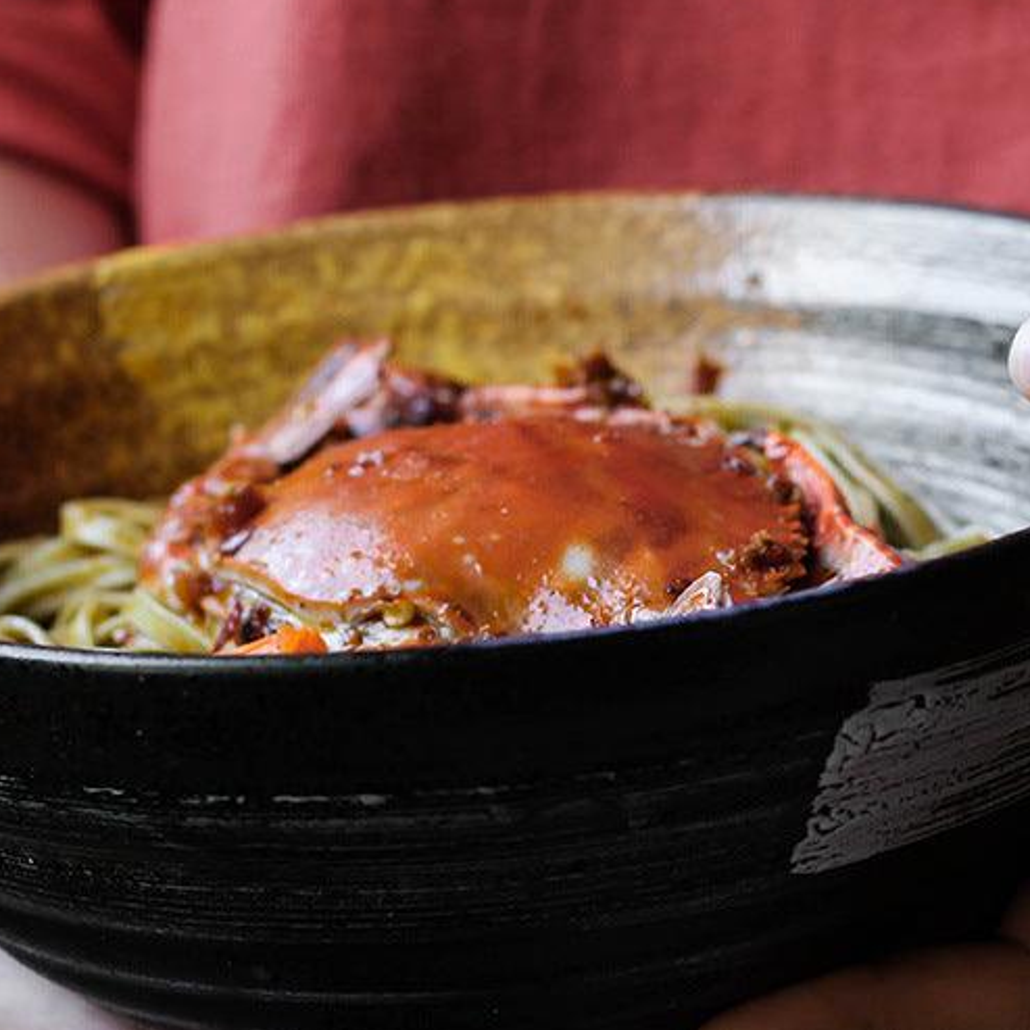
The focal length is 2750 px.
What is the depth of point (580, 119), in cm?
53.8
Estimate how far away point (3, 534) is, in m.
0.489
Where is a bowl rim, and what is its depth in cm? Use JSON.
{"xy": [438, 651], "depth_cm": 30.8}
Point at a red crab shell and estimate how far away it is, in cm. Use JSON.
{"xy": [486, 511], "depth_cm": 39.8}
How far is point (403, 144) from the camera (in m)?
0.543
